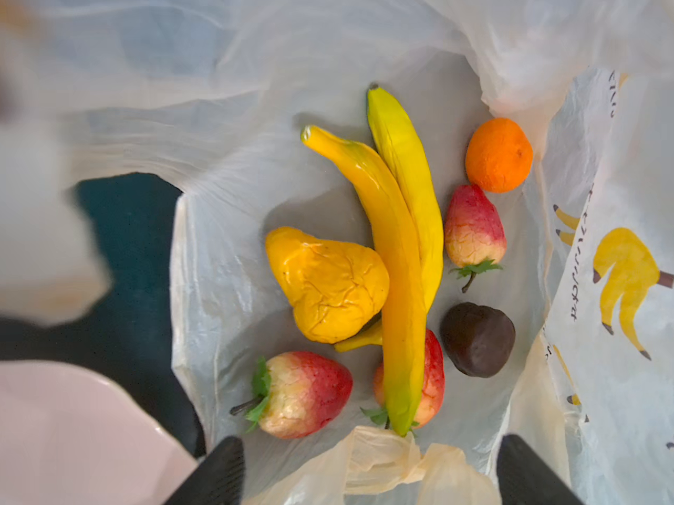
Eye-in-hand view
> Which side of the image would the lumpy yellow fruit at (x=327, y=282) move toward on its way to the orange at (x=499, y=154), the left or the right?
Right.
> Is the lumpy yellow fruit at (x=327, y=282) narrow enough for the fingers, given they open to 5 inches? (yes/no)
Yes.
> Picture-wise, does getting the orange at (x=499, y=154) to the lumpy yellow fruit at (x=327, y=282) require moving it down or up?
Down.
